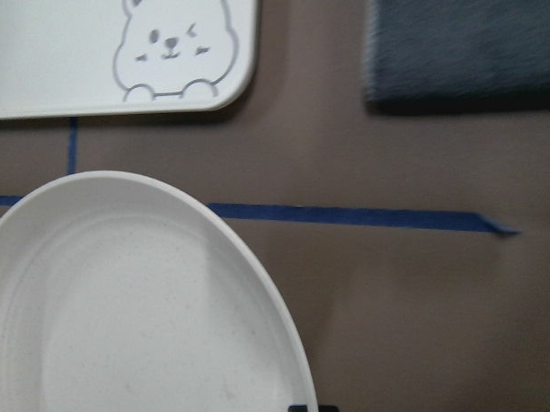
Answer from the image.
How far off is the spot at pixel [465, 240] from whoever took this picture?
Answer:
about 0.212 metres
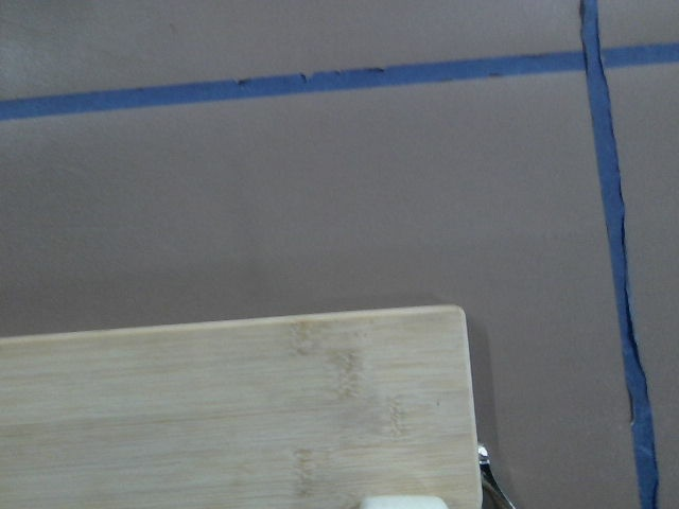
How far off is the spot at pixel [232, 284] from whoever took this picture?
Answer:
about 0.225 metres
